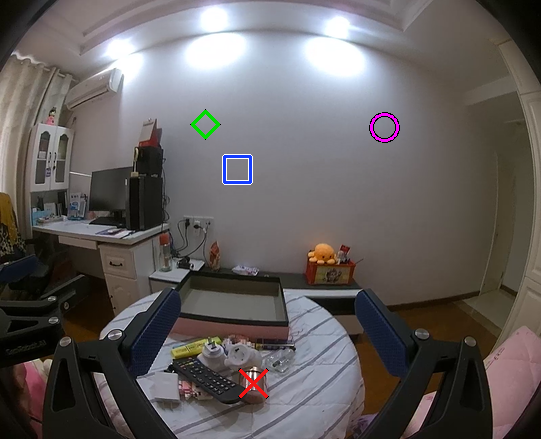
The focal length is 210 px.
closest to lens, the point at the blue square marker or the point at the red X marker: the point at the red X marker
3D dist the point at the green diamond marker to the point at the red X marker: 1.6 m
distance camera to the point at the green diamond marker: 1.4 m
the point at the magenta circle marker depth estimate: 1.4 m
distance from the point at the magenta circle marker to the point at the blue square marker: 1.3 m
